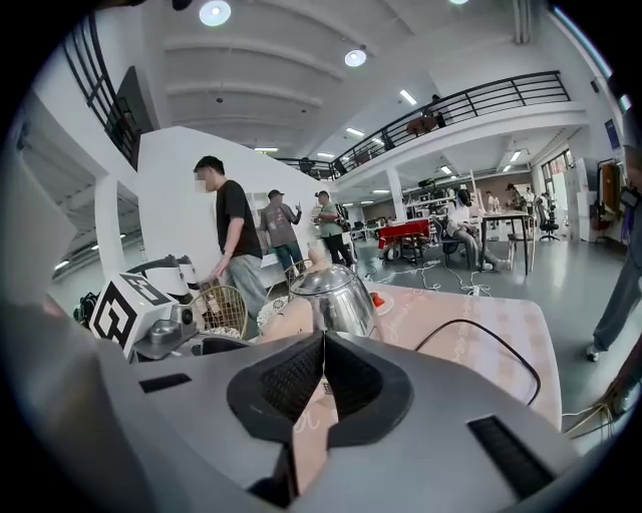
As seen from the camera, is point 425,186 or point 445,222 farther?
point 425,186

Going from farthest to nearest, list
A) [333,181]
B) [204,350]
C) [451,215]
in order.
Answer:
[333,181] > [451,215] > [204,350]

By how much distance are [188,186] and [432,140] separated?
503.4cm

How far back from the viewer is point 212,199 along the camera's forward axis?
6.677ft

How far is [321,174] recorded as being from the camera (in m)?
5.03

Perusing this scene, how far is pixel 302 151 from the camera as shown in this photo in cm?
514.4

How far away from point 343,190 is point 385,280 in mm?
3829

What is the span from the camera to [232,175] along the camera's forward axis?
222.5cm

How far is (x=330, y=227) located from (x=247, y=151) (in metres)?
2.22

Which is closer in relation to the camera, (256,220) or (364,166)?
(256,220)

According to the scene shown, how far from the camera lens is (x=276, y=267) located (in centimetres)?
243.7

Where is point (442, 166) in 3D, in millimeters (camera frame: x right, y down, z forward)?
(3566, -2669, 3411)

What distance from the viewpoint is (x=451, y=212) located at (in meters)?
1.71

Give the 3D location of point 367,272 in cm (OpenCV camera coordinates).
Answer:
(85.2, 29.9, 280.8)

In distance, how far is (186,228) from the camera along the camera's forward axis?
178.5 centimetres

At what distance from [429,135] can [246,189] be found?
4.20 metres

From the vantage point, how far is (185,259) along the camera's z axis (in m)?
1.67
